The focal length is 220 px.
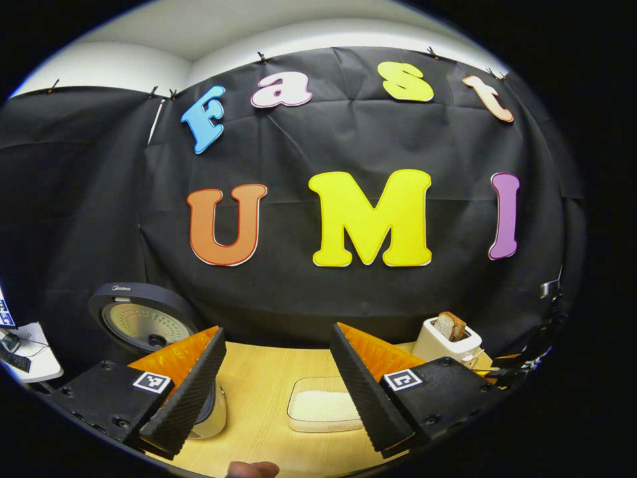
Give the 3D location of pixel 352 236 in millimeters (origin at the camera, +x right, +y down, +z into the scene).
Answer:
(90, -7, 549)

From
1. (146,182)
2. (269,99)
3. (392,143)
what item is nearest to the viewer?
(392,143)

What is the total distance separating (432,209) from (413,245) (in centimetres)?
12.2

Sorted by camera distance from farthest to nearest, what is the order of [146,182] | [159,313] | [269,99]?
[146,182] → [269,99] → [159,313]

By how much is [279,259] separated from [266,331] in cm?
28.7

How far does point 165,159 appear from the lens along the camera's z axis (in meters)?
0.687

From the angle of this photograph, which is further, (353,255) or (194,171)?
(194,171)

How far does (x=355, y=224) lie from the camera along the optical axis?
1.784 ft

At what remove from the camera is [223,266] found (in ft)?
2.075

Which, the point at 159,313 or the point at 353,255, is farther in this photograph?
the point at 353,255

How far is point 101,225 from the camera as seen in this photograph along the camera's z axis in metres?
0.497

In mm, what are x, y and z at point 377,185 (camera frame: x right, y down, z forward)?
(157, -156, 522)

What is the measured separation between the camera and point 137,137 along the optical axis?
0.605m

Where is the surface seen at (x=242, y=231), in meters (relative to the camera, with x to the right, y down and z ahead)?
(-0.237, -0.028, 0.629)

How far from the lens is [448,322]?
16.66 inches

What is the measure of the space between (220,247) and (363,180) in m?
0.499

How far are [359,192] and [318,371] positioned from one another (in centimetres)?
57.5

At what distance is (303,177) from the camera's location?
1.876 ft

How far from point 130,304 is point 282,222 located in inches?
18.22

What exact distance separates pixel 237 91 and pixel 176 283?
3.049ft

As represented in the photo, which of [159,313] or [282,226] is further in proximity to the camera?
[282,226]

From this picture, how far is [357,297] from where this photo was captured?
0.563 m

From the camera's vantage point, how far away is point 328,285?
57.6 centimetres
